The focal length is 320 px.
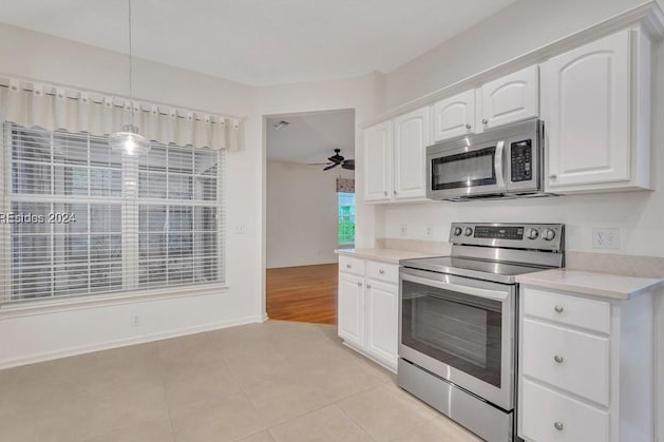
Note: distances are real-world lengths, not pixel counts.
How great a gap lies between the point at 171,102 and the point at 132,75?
1.33 ft

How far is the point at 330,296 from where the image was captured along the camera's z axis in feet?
17.2

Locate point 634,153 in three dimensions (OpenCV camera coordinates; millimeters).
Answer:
(1449, -324, 1552)

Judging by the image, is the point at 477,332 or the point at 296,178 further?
the point at 296,178

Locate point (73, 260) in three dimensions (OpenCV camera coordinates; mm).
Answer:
(-2406, 363, 3008)

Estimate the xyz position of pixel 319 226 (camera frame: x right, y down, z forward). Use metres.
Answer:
(-0.36, 0.15, 9.06)

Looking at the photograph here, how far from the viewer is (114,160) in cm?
317

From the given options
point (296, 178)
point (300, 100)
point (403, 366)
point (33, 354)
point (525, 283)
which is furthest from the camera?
point (296, 178)

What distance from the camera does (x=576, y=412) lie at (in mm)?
1489

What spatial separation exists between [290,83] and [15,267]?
3.20 meters

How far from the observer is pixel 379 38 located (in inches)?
114

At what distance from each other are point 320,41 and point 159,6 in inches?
51.4

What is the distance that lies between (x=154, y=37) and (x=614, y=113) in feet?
11.3

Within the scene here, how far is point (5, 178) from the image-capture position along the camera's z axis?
2717 mm

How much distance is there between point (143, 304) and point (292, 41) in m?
2.96

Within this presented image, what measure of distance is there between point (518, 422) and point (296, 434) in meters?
1.21

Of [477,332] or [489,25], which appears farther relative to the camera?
[489,25]

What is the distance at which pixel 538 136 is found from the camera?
1881mm

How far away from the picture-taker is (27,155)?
2811 millimetres

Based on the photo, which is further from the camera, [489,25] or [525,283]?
[489,25]

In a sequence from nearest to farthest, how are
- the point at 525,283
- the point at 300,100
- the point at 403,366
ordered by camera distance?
1. the point at 525,283
2. the point at 403,366
3. the point at 300,100

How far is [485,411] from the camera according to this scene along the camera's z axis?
5.95 ft

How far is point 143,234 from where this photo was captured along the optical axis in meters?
3.33
